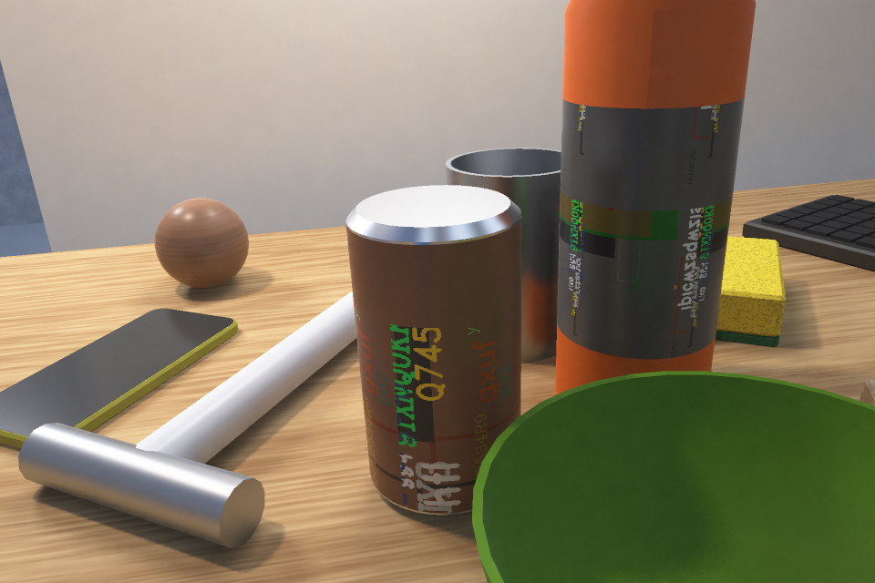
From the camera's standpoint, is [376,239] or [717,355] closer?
[376,239]

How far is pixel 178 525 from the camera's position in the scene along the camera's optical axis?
0.267 metres

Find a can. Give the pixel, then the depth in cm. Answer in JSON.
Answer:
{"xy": [436, 337], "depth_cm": 24.6}

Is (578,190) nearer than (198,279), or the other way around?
(578,190)

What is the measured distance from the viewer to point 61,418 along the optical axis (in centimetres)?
34.8

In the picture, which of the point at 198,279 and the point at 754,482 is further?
the point at 198,279

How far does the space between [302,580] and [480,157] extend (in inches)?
10.36

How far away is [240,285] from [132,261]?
4.99 inches

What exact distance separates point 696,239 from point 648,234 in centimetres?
2.1

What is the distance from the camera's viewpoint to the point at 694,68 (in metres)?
0.265

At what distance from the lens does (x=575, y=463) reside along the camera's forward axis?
0.257 m

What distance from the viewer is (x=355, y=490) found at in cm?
29.9

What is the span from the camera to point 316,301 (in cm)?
49.5

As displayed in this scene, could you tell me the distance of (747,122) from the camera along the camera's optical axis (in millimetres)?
847

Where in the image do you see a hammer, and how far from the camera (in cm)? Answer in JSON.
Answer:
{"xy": [194, 434], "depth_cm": 30.6}

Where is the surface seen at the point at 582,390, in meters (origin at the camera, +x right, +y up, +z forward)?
(0.054, -0.037, 0.259)

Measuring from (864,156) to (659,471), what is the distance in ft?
2.668

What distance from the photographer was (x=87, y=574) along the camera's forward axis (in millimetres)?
261

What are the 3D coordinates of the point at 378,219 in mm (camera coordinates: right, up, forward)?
(-21, 26, 246)
